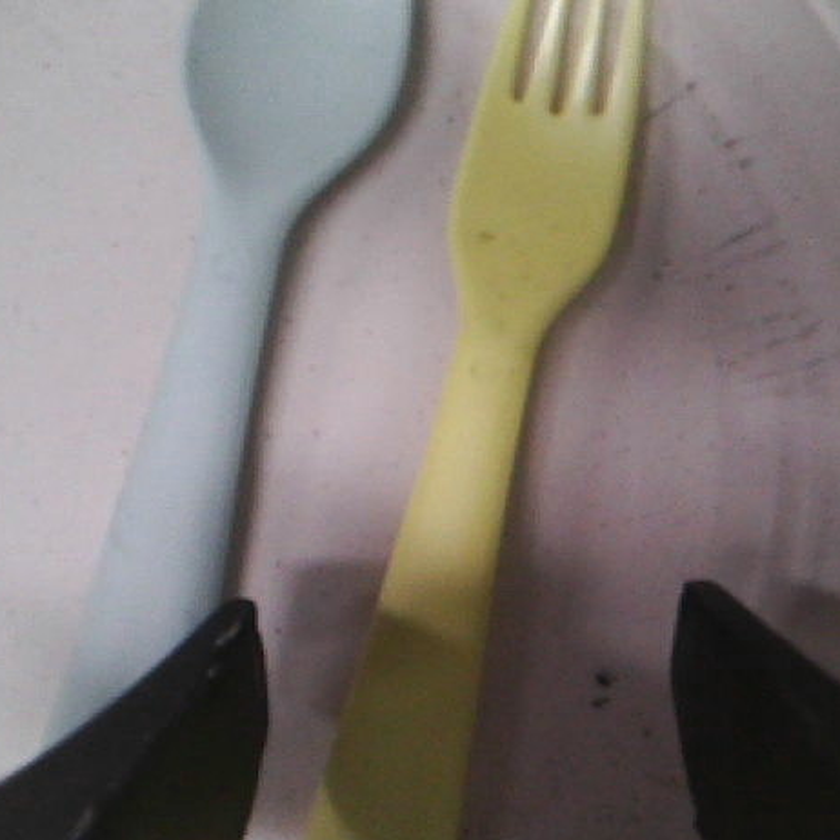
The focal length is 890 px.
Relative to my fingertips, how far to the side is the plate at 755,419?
Right: 4.2 centimeters
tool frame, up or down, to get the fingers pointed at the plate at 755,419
Up
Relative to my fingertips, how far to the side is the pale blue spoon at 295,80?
Left: 2.8 centimeters
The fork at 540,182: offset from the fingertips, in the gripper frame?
Right: 0.8 centimeters; up: 5.6 centimeters; forward: 3.9 centimeters
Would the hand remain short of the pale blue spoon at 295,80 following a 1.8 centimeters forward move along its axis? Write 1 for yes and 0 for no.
1
